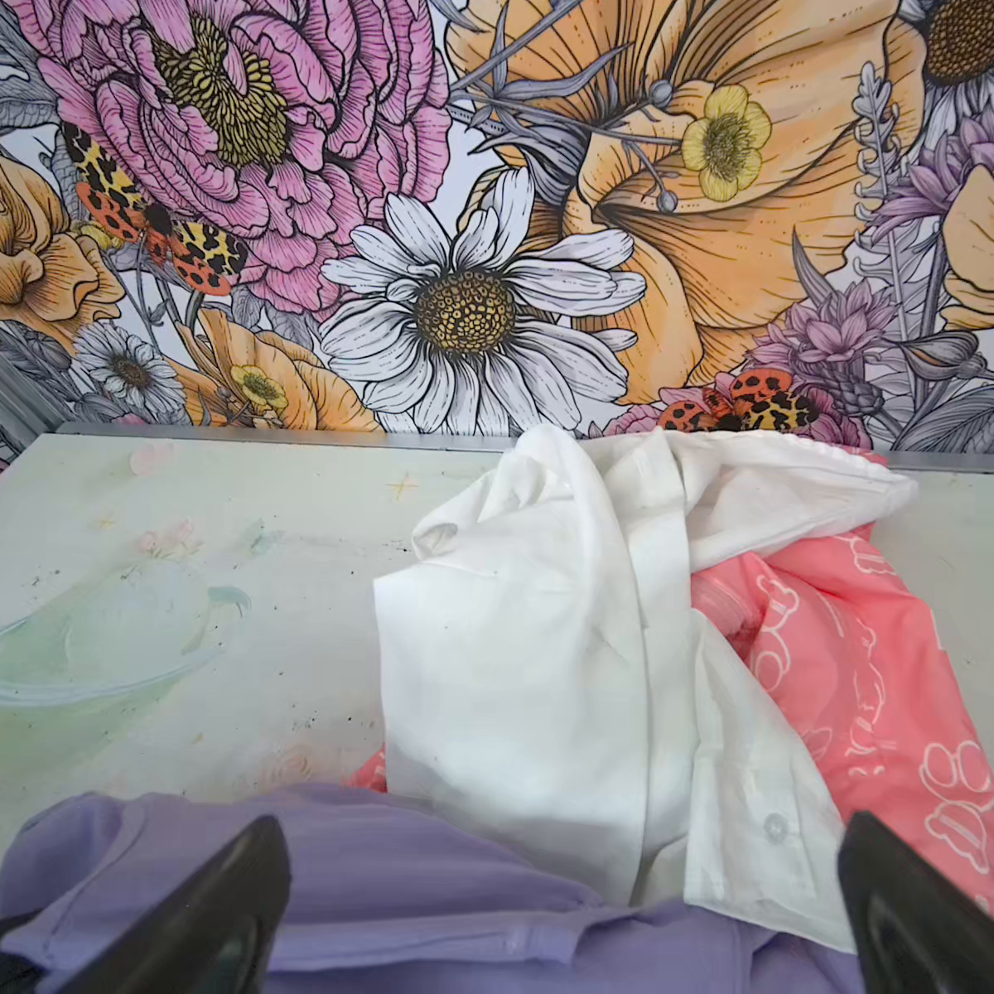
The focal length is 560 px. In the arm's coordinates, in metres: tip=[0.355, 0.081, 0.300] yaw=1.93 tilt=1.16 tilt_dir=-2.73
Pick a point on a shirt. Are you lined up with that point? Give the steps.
Shirt: at (538, 673)
Going straight down, the gripper lands at: (608, 948)
Offset right in the picture ≈ -0.027 m
Offset up in the picture ≈ 0.103 m
Picture right, in the arm's axes = (cos(yaw), sin(yaw)) = (cos(1.93), sin(1.93)) = (-0.352, 0.936)
Picture up, in the arm's axes = (-sin(yaw), cos(yaw)) = (-0.936, -0.352)
Move = offset right * picture right + offset up * picture up = -0.027 * (-0.352, 0.936) + 0.103 * (-0.936, -0.352) = (-0.087, -0.062) m
Target = tip + move = (0.355, 0.081) + (-0.087, -0.062) = (0.268, 0.019) m
Distance to move = sqrt((-0.087)^2 + (-0.062)^2) = 0.107 m
Lined up (within 0.02 m)? 0.107 >= 0.02, so no
